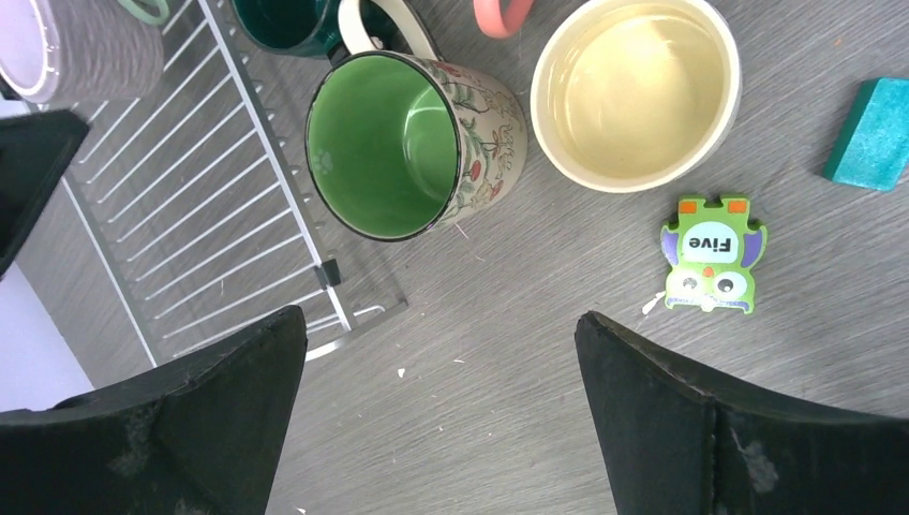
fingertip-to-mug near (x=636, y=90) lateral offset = 11.7 centimeters right
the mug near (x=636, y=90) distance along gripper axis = 17.8 centimeters
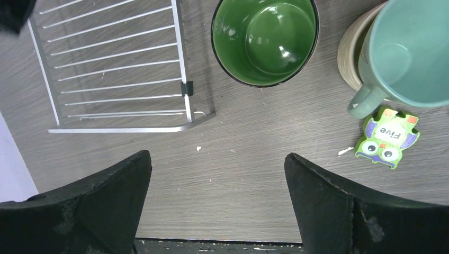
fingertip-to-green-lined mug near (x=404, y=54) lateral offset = 17.6 centimeters right
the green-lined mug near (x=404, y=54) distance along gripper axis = 10.9 centimeters
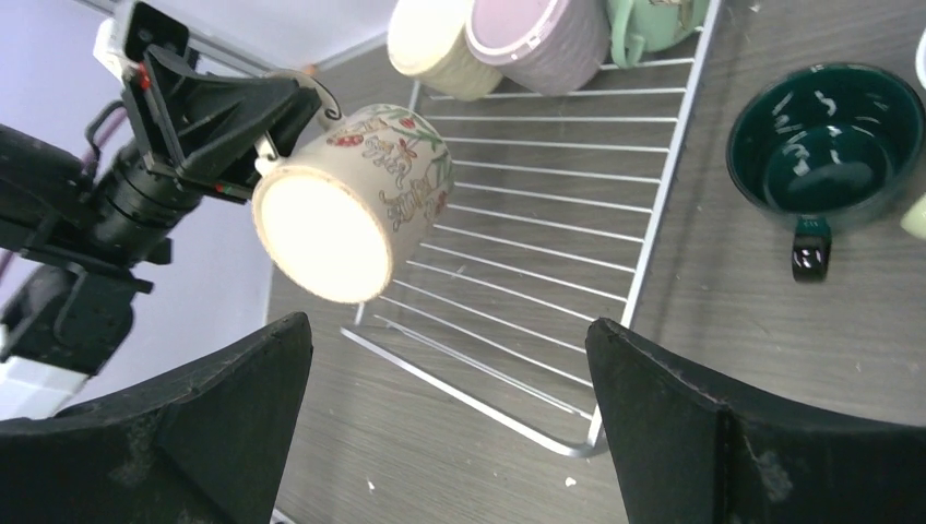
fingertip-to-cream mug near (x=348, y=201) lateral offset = 5.8 centimeters left
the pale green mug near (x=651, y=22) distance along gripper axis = 28.0 centimeters
